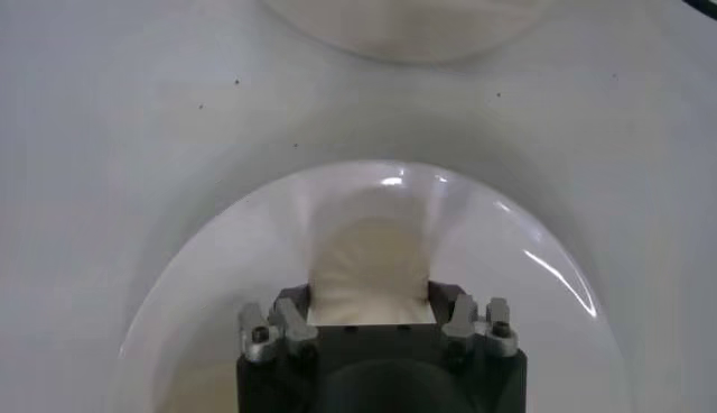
**Question:** Check whether the distance from the camera to the bun at (370, 273) is below 500 mm. True or false?
**Answer:** true

**Question:** Could you work out the distance between the plate at (527, 258) and the bun at (370, 273)? Roughly is fine.
**Answer:** 108 mm

**Question:** Camera-to-plate at (527, 258) range? Roughly is fine.
**Answer:** 248 mm or so.

**Question:** Determine whether pixel (341, 345) is positioned at a distance of less than 70 mm from the camera. True or false?
**Answer:** false

**Question:** how far away is pixel (612, 329) from the camera in this shot
Roughly is fine.
**Answer:** Maybe 268 mm.

**Question:** Estimate the camera's range to pixel (587, 139). Roughly is fine.
**Answer:** It's about 281 mm away.

**Question:** Which is at a greater distance from the camera, pixel (75, 319) or pixel (618, 20)?
**Answer:** Pixel (618, 20), I'd say.

